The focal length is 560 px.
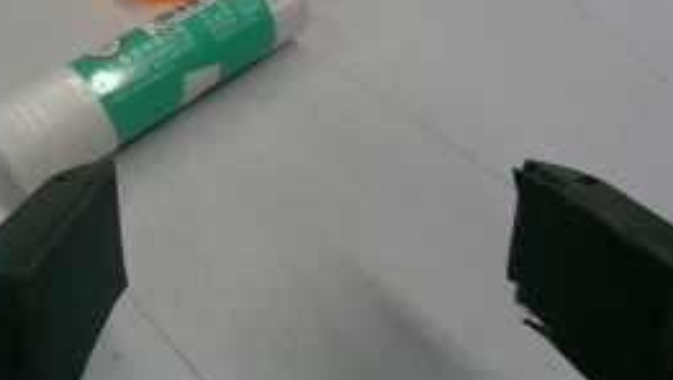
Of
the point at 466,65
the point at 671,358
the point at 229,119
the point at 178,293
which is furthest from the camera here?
the point at 466,65

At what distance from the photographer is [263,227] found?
0.143 metres

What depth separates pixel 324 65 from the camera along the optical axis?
17.7 cm

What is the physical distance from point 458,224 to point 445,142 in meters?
0.027

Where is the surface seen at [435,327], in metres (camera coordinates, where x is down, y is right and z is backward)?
(0.031, 0.022, -0.134)

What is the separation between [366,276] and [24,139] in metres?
0.089

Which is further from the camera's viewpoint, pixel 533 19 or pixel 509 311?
pixel 533 19

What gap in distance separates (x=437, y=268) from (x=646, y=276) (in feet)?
0.233

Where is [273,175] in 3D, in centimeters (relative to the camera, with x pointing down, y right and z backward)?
(-0.4, -1.7, -15.2)

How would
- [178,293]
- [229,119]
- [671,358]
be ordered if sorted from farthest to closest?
1. [229,119]
2. [178,293]
3. [671,358]

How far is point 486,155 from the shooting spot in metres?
0.164

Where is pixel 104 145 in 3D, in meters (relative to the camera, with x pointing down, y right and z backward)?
(-0.011, -0.059, -0.137)

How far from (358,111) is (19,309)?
0.398 feet

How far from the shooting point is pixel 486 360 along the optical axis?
0.131 m

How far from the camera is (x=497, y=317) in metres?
0.137

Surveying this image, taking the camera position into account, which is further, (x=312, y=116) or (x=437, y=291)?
(x=312, y=116)

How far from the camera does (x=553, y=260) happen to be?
9.0 cm

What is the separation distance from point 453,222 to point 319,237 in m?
0.035

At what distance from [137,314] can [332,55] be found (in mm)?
101

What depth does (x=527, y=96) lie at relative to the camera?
0.584ft

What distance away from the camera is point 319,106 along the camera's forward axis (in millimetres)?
167

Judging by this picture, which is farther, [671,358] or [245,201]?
[245,201]

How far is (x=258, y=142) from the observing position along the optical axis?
0.157 m
